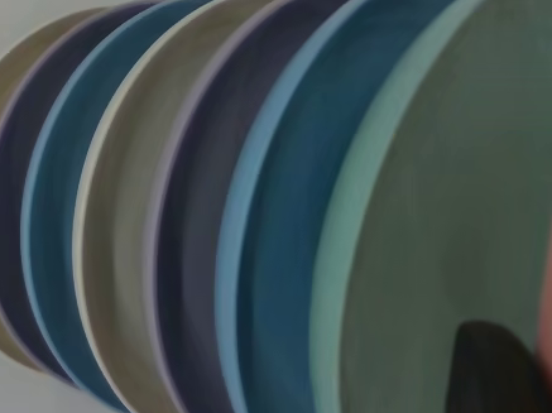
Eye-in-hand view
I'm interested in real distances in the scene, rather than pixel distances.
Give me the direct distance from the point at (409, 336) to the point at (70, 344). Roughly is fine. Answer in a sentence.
The straight-line distance between the point at (409, 336) and the point at (70, 344) is 0.14m.

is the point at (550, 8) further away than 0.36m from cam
No

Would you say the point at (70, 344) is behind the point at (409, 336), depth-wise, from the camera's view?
Yes

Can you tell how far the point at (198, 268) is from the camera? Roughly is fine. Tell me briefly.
The scene depth at the point at (198, 268) is 0.22m.

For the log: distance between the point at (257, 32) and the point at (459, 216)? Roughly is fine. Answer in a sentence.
The direct distance between the point at (257, 32) and the point at (459, 216) works out to 0.08m.

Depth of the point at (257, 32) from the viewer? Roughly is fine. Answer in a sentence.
The distance from the camera to the point at (257, 32) is 0.23m.

